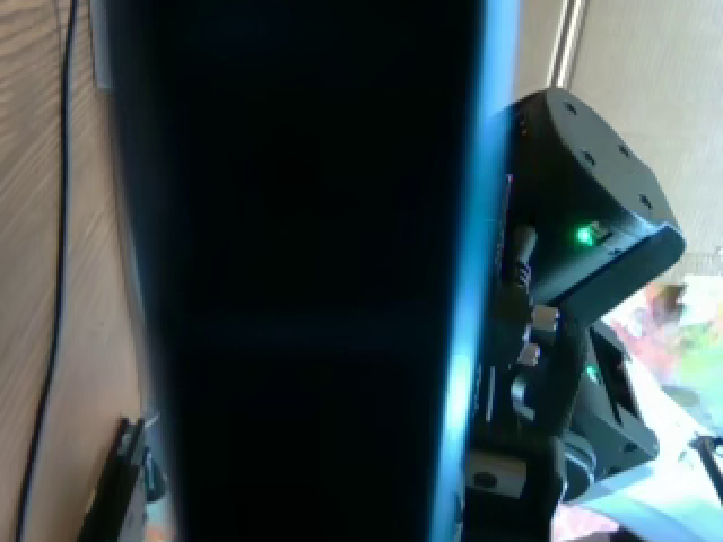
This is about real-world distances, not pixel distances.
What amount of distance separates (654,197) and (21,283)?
0.969ft

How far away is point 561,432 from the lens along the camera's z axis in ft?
0.882

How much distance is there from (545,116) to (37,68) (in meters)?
0.266

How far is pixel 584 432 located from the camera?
281mm

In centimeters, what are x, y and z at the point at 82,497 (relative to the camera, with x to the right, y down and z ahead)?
(-19.0, 15.4, 50.0)

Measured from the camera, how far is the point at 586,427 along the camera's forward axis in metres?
0.280

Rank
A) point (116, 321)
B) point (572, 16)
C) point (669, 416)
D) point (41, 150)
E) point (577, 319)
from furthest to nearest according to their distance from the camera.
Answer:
point (572, 16) → point (116, 321) → point (41, 150) → point (669, 416) → point (577, 319)

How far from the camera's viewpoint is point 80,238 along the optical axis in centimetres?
45.0

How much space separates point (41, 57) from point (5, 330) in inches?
5.52

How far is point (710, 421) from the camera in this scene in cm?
122.0

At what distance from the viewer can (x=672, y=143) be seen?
95.5 cm

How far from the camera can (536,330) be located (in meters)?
0.271

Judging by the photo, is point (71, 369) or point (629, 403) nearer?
point (629, 403)

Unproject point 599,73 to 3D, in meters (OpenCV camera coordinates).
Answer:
(0.291, -0.243, 0.900)

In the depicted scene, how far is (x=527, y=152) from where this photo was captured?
0.725ft

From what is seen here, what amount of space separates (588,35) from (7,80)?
725 millimetres

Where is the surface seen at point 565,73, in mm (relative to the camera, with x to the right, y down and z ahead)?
(250, -243, 898)

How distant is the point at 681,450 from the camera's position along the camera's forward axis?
0.328 m

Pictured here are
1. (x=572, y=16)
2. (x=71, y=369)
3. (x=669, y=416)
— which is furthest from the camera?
(x=572, y=16)

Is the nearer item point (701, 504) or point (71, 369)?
point (701, 504)

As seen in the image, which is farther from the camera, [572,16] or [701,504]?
[572,16]

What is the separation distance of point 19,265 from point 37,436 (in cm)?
10.5

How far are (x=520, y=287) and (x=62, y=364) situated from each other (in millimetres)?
306
